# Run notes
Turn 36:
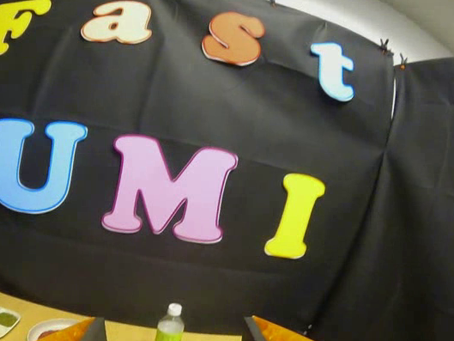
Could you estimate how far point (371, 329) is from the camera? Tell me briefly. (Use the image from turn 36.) Point (371, 329) has a depth from the camera of 746 mm.
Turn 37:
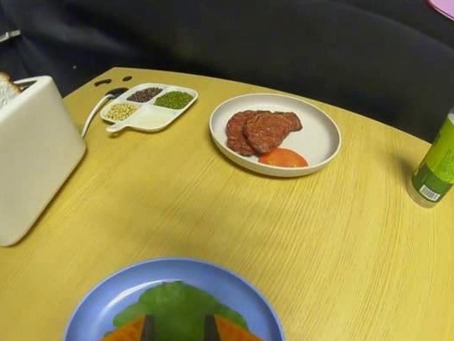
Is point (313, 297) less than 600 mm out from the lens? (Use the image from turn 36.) nope
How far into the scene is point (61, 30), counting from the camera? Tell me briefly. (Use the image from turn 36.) The range from the camera to point (61, 30) is 731 mm.
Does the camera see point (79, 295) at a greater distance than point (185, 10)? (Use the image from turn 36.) nope
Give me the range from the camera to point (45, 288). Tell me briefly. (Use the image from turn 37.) From the lens, point (45, 288) is about 241 mm away.
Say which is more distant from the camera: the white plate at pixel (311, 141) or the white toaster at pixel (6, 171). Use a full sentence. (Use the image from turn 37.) Of the pair the white plate at pixel (311, 141) and the white toaster at pixel (6, 171), the one farther out is the white plate.
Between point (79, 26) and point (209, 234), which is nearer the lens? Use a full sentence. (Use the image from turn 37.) The nearer to the camera, of point (209, 234) and point (79, 26), is point (209, 234).
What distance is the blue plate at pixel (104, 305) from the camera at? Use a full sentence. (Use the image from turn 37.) The blue plate at pixel (104, 305) is at a depth of 214 mm.
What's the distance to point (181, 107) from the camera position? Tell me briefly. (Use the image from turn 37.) Along the camera's viewing axis, point (181, 107) is 487 mm out.
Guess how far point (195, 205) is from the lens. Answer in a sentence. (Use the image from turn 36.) The distance between the camera and point (195, 205) comes out to 789 mm.
